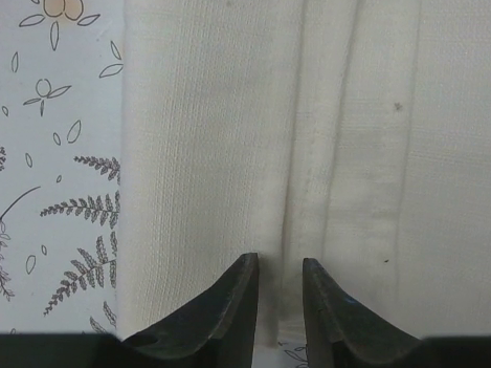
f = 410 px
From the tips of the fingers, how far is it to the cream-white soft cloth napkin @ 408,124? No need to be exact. 7 cm
